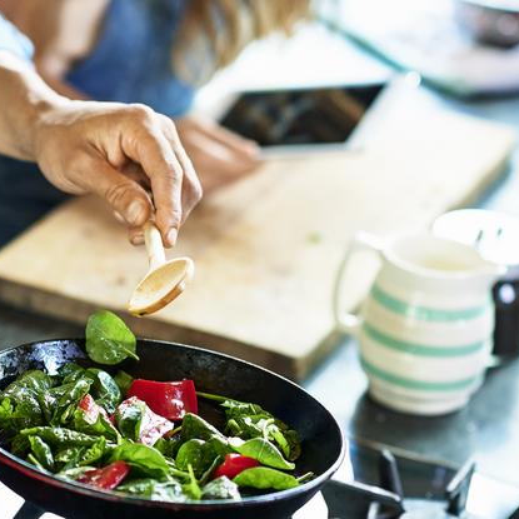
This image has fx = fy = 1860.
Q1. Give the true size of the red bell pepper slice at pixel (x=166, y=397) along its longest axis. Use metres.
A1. 0.05

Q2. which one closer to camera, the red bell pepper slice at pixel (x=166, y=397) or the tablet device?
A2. red bell pepper slice

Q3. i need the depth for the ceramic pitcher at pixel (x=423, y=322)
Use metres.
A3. 1.49

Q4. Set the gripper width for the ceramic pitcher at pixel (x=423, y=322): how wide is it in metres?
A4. 0.15

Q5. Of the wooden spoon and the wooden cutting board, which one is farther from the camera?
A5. wooden cutting board

